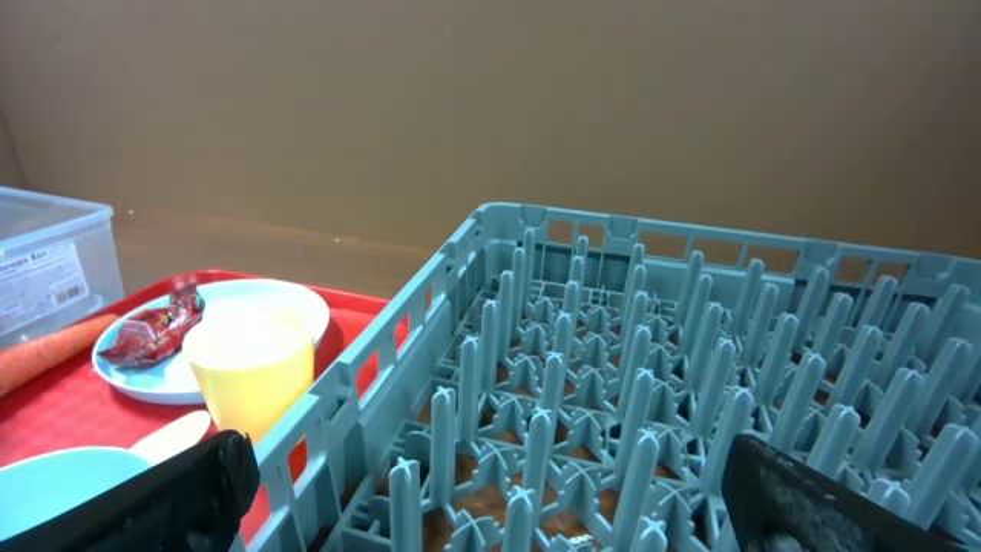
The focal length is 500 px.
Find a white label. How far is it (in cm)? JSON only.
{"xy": [42, 278], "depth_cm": 42.1}
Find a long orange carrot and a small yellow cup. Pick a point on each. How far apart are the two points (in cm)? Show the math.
Long orange carrot: at (32, 358), depth ~ 37.6 cm
Small yellow cup: at (247, 347), depth ~ 32.6 cm
Gap in the image plane ~ 18.9 cm
Depth gap = 37.6 - 32.6 = 5.0 cm
Distance = sqrt(gap in the image plane**2 + depth gap**2) = sqrt(18.9**2 + 5.0**2) = 19.6 cm
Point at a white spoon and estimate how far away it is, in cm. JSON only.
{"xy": [178, 436], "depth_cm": 32.4}
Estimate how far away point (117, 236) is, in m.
0.667
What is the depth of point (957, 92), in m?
0.465
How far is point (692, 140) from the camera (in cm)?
53.7
